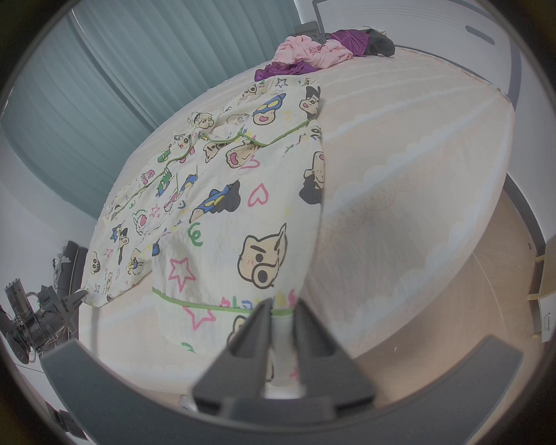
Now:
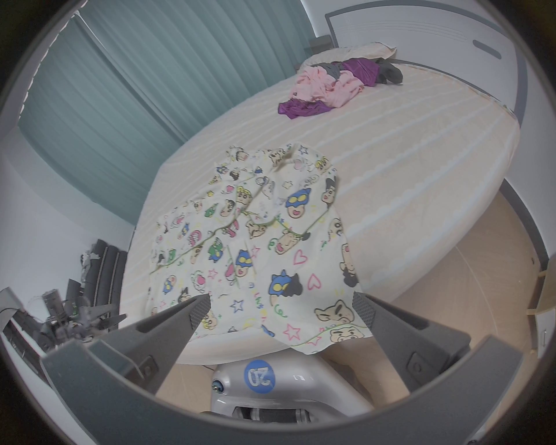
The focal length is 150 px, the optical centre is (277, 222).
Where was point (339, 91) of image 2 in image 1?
[326, 53]
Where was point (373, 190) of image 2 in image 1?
[390, 126]
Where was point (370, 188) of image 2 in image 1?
[385, 124]
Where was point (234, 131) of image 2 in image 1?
[205, 104]
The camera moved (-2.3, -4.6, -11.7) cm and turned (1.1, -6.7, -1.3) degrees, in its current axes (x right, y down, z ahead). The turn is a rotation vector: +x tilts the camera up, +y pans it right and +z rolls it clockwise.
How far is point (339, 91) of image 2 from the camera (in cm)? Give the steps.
Same point in image 1: (326, 53)
Lens distortion: too large to triangulate
Estimated depth: about 38.8 cm
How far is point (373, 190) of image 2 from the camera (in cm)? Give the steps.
Same point in image 1: (390, 126)
Lens distortion: too large to triangulate
Estimated depth: about 22.8 cm
